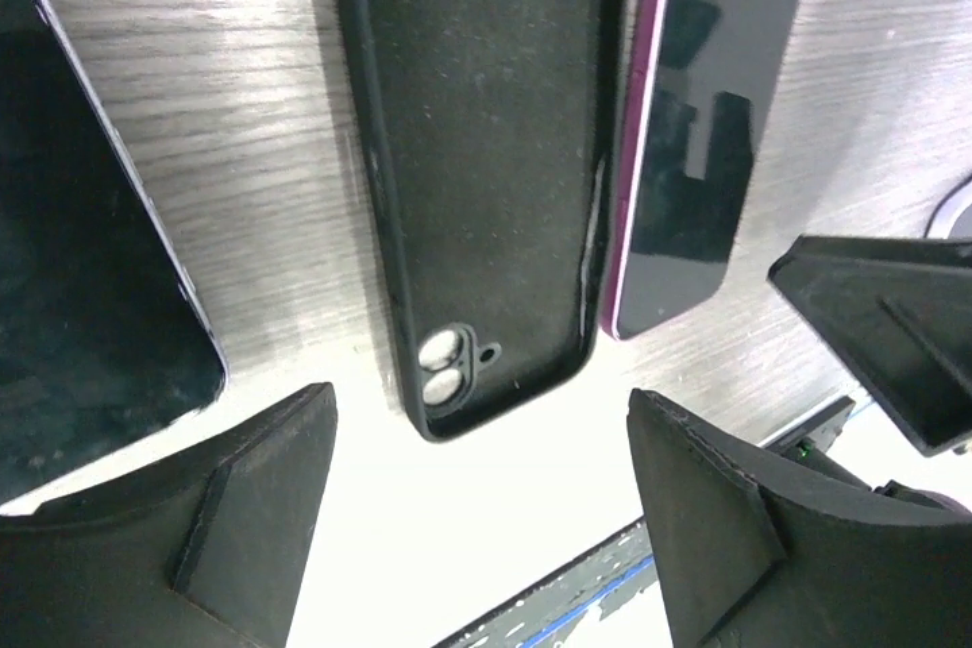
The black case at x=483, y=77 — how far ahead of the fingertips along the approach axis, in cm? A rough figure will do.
6
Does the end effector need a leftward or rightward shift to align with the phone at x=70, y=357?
left
